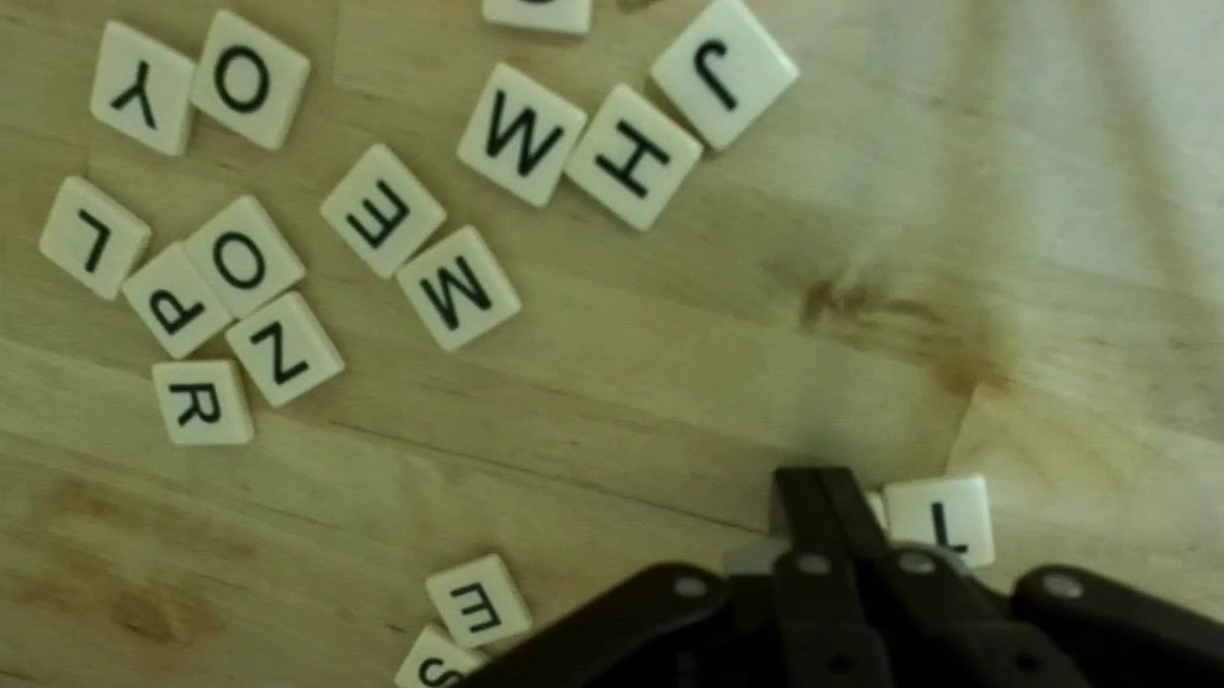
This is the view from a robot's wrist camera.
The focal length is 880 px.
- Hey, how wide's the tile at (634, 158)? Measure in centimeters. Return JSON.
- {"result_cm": 1.9}
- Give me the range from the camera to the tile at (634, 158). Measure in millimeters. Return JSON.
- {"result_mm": 156}
